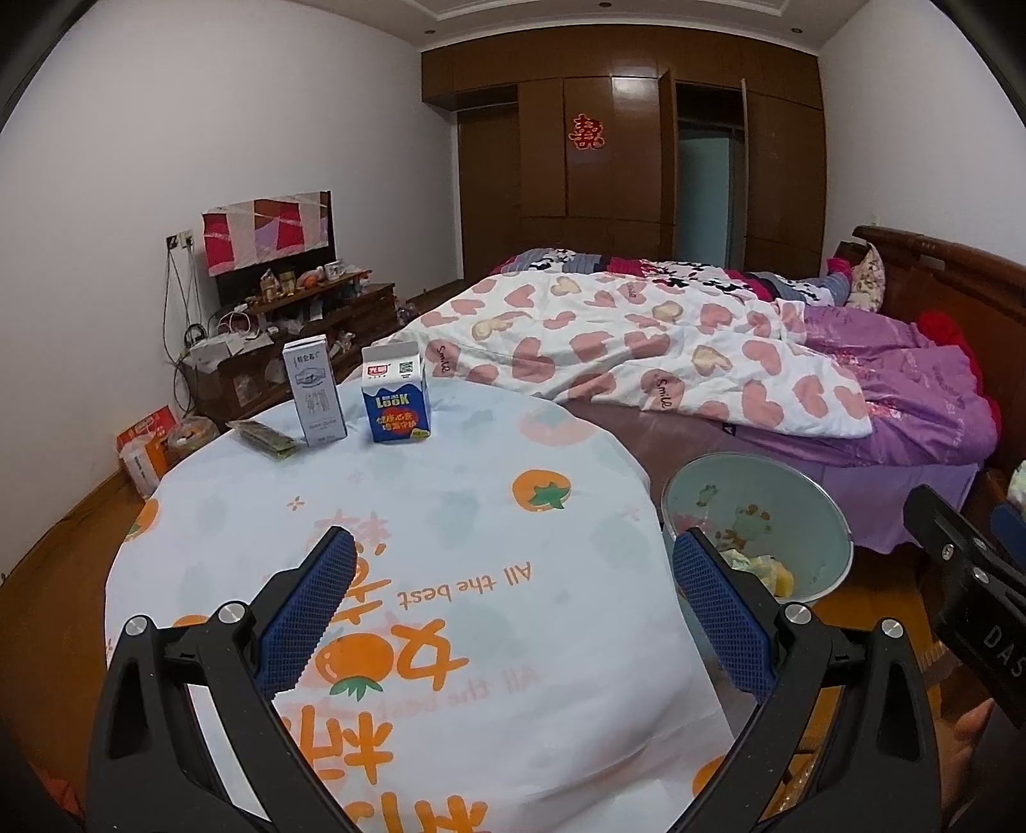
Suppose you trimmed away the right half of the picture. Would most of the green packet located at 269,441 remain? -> Yes
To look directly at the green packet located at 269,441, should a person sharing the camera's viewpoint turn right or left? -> Left
